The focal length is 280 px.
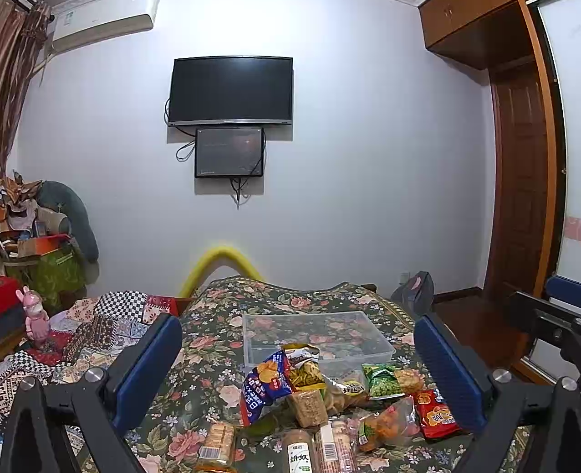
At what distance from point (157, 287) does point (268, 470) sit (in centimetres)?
160.4

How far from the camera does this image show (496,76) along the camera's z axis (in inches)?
63.07

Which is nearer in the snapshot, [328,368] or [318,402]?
[318,402]

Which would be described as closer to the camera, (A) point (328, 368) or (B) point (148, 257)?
(A) point (328, 368)

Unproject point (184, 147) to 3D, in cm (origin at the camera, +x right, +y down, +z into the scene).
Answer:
(-63.2, -52.8, 152.4)

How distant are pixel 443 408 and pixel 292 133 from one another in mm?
1583

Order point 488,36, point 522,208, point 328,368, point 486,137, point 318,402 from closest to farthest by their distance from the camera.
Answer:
point 318,402
point 328,368
point 488,36
point 522,208
point 486,137

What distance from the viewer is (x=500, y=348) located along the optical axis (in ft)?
4.346

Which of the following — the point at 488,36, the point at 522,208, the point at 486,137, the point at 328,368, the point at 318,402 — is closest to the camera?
the point at 318,402

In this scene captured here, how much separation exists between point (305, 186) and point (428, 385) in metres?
1.410

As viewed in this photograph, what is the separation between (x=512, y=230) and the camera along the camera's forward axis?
1.699 metres

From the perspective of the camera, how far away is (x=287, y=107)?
59.68 inches

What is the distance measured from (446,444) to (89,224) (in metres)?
1.986

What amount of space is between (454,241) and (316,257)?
1.165 m

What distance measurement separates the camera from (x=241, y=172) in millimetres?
1534

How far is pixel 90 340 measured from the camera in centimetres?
77.0

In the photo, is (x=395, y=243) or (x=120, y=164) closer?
(x=120, y=164)

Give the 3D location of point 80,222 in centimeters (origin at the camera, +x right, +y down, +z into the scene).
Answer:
(-129.0, -8.4, 136.1)

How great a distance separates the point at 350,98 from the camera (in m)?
1.627

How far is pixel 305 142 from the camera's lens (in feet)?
5.382

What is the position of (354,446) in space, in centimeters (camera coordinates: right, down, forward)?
(8.3, 28.3, 29.2)

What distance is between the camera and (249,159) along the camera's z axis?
1.527m

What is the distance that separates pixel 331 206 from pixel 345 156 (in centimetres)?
33.3
